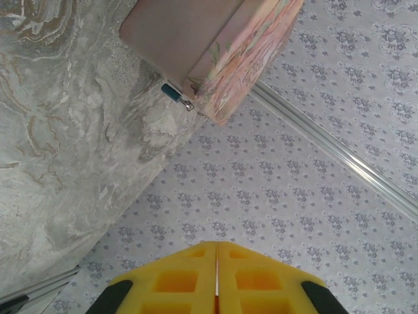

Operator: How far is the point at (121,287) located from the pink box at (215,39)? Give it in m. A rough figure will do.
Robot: It's about 0.18 m.
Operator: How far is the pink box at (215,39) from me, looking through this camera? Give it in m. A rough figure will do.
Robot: Roughly 0.20 m.
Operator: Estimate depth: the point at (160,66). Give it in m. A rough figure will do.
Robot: It's about 0.21 m away.
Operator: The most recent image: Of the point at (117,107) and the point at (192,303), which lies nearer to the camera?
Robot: The point at (192,303) is nearer.
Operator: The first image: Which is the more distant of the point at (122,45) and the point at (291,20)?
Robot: The point at (291,20), I'd say.
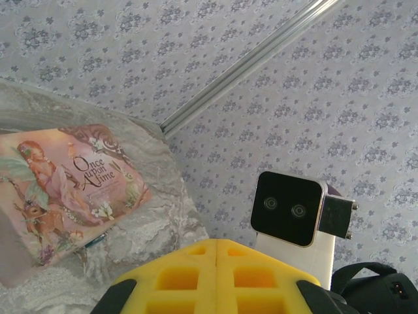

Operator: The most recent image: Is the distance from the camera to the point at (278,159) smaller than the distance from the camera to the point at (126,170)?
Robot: no
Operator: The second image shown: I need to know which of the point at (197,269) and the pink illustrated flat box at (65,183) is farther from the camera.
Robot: I'd go with the pink illustrated flat box at (65,183).
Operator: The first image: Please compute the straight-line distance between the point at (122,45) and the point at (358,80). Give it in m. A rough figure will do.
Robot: About 0.55 m apart.
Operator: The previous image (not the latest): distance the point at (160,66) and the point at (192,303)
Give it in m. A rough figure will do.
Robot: My estimate is 0.19 m.
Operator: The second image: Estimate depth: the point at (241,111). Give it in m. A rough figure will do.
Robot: 0.82 m.
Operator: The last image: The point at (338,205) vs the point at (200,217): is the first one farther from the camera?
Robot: no
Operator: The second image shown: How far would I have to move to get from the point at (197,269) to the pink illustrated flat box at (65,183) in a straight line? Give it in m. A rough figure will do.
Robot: It's about 0.37 m.
